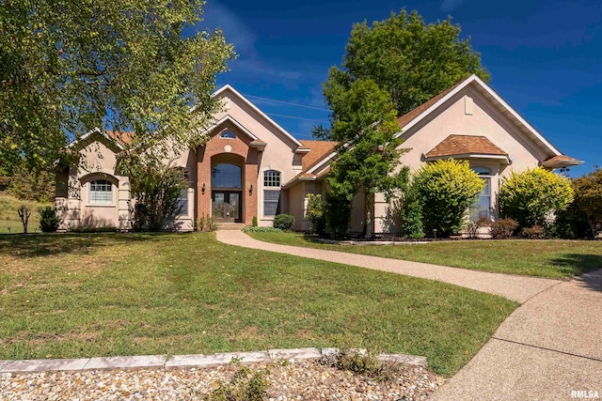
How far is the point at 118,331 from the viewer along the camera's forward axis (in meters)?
4.61

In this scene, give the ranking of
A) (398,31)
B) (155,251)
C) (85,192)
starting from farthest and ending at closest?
(398,31)
(85,192)
(155,251)

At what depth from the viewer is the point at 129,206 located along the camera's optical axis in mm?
19844

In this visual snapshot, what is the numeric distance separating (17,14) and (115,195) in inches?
506

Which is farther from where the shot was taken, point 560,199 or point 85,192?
point 85,192

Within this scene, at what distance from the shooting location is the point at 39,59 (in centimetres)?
930

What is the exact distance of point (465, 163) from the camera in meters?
14.3

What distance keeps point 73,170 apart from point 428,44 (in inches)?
1069

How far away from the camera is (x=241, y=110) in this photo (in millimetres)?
22422

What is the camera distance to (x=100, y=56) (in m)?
11.3

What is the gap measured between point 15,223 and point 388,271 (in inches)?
1088

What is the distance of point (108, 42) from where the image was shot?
1109 cm

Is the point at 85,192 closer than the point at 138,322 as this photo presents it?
No

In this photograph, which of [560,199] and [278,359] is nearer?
[278,359]

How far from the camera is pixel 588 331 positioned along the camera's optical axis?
466 cm

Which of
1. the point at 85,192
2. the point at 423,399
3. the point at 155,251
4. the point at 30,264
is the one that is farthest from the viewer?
the point at 85,192

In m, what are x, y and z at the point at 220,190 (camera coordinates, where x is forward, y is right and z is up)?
(22.52, -4.86, 0.62)

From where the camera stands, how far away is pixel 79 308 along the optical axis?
5426 mm

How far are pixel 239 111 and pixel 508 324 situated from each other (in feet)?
65.2

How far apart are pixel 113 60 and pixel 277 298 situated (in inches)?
382

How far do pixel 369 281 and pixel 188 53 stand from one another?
10.6m

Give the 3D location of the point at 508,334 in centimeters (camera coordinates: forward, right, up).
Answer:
(464, 258, -167)

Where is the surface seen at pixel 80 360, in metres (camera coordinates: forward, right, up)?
(3.76, -2.22, -1.61)
